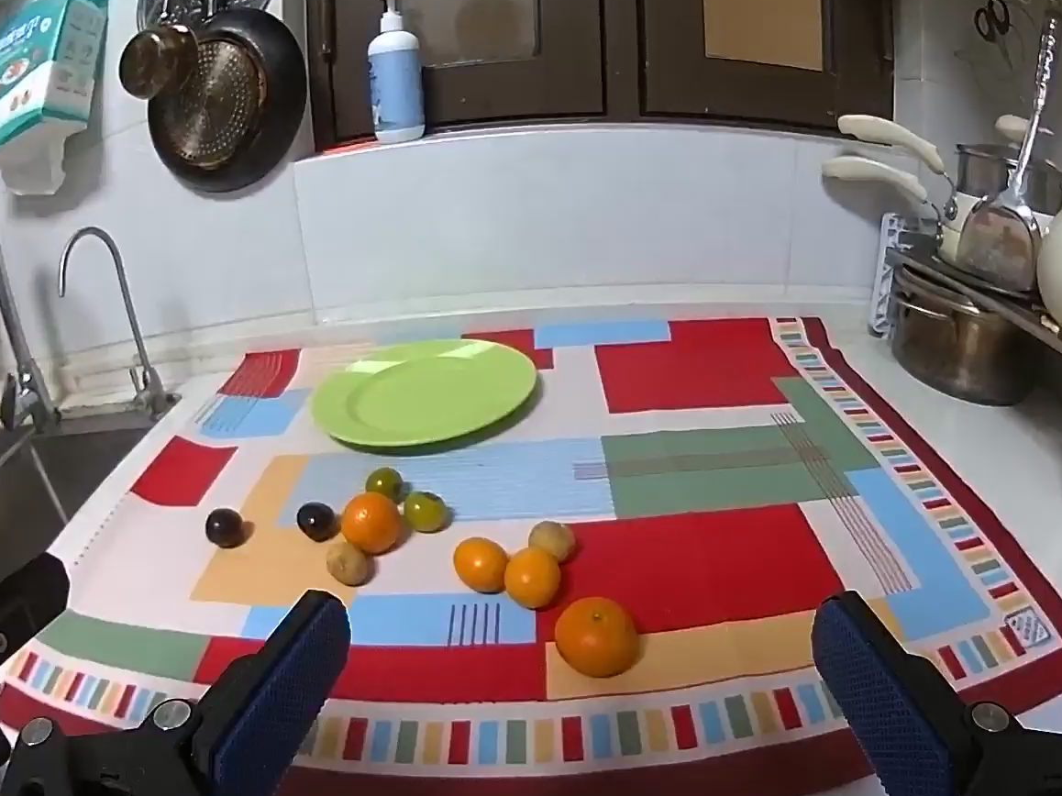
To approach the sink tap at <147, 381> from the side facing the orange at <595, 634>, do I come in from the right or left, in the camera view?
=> right
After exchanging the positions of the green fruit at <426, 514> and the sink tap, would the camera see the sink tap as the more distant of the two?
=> no
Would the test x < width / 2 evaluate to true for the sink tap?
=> yes
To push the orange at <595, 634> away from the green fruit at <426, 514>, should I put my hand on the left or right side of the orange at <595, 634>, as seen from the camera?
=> left
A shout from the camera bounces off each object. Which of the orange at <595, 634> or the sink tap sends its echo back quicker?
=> the orange
